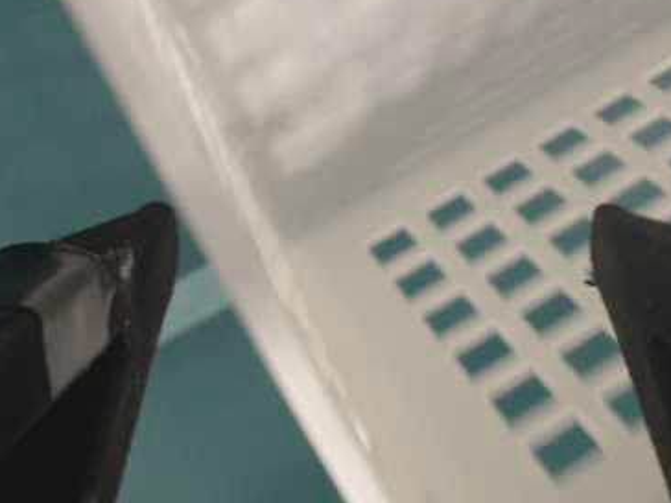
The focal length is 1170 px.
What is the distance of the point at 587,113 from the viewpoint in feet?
0.90

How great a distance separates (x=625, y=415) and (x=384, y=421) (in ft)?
0.15

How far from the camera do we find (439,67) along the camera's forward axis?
0.903 feet

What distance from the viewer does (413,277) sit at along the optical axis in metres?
0.26

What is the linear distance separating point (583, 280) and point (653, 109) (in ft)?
0.18

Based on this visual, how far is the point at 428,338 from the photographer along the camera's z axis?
0.786ft

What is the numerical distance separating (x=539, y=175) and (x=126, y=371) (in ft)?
0.46

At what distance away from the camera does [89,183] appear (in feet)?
0.86

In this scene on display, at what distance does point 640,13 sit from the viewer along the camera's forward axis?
285 millimetres

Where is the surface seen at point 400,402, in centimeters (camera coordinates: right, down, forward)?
(1.3, 2.9, 22.9)

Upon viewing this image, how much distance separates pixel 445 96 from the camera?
0.915ft

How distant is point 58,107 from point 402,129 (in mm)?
80

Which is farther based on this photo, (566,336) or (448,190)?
(448,190)

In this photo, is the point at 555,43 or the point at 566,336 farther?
the point at 555,43

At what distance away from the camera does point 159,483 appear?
29.8 centimetres

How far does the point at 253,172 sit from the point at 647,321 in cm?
14.2

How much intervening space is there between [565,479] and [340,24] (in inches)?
4.59

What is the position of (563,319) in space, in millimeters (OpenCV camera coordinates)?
(44, 13, 228)

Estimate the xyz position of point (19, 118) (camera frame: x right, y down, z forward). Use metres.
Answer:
(-0.067, -0.028, 0.251)

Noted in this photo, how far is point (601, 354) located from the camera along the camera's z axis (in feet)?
0.71
